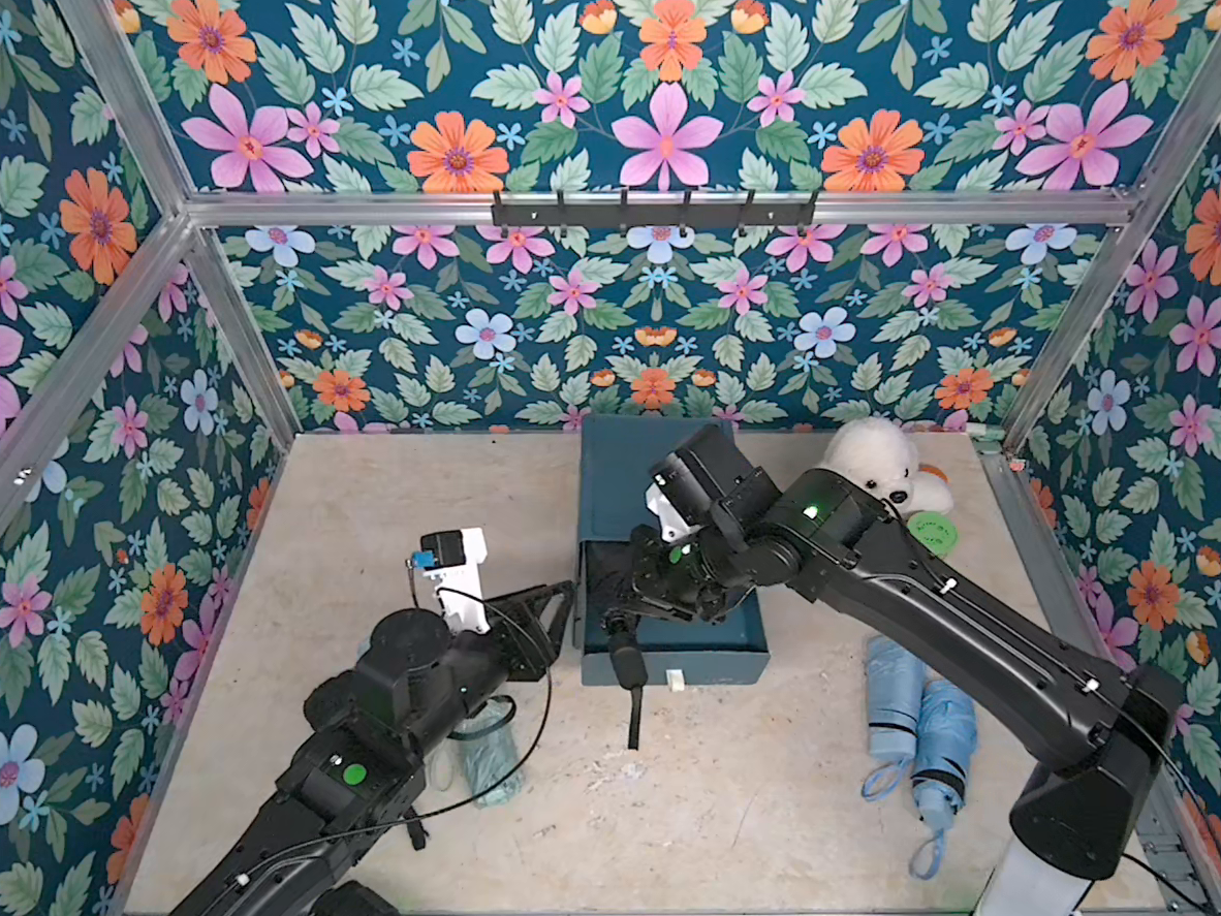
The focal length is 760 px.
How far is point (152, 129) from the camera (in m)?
0.869
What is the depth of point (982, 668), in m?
0.466
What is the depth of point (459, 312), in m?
1.084
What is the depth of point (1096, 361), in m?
1.068
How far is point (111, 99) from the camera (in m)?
0.830
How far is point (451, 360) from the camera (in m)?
1.155
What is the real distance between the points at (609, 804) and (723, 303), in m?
0.685
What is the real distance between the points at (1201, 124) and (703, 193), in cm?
56.3
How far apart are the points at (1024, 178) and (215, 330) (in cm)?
108.3
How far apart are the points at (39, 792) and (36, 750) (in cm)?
4.4
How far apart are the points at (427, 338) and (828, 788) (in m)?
0.815
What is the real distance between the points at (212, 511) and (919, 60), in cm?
105.4
